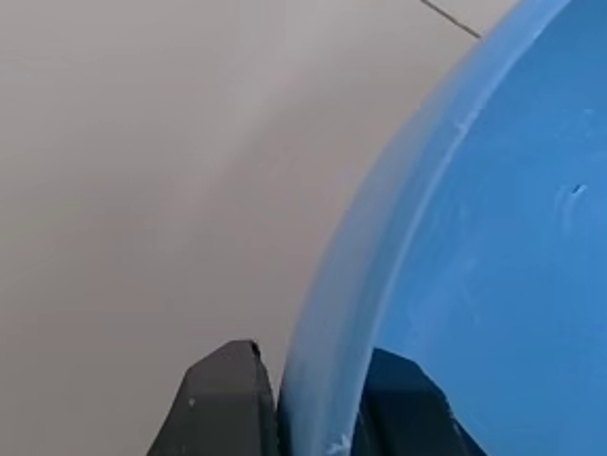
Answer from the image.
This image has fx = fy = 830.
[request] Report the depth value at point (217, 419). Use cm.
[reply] 6.9 centimetres
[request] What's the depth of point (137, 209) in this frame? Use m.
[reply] 0.150 metres
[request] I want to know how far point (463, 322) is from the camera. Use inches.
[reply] 4.8 inches
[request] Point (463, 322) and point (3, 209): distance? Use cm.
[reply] 7.9 centimetres
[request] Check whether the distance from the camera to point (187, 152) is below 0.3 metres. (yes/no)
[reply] Yes
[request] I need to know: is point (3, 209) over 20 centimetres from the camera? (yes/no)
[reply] No
